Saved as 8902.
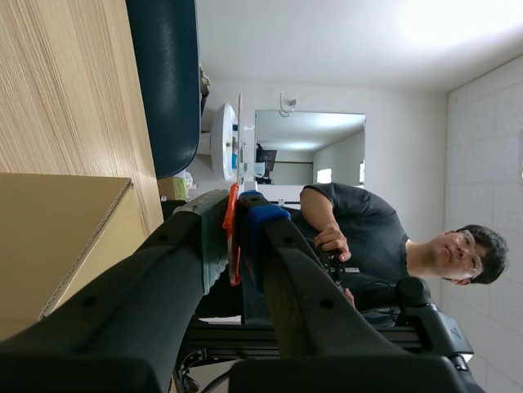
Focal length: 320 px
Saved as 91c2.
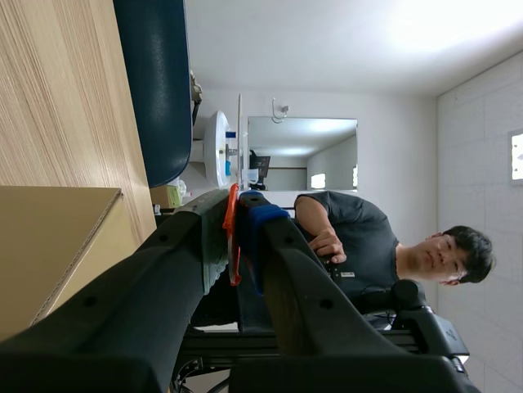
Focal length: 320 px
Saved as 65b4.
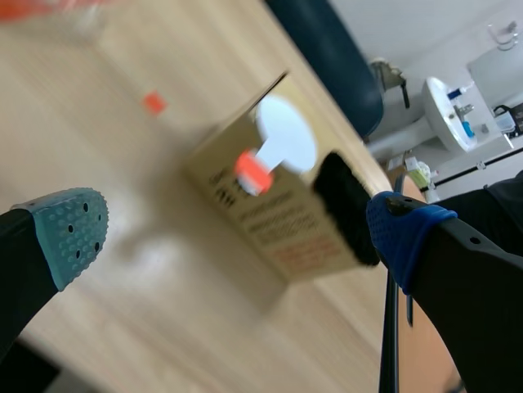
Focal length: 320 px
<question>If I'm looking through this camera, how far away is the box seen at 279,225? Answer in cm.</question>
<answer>30.4 cm</answer>
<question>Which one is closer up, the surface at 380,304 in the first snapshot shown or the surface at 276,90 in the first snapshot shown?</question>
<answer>the surface at 380,304 in the first snapshot shown</answer>
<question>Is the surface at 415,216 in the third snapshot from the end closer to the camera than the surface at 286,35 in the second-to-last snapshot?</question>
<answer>no</answer>
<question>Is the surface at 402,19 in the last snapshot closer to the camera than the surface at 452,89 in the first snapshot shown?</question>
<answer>yes</answer>
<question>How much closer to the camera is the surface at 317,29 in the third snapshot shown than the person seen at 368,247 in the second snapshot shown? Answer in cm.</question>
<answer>48.1 cm</answer>
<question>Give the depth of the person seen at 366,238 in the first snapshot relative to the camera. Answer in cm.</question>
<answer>107.9 cm</answer>
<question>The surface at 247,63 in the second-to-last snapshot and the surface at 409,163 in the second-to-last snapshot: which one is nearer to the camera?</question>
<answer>the surface at 247,63 in the second-to-last snapshot</answer>
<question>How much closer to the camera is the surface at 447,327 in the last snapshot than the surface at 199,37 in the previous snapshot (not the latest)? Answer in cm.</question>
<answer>196.1 cm</answer>
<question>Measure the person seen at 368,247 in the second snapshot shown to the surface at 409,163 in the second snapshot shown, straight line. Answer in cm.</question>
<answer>207.1 cm</answer>
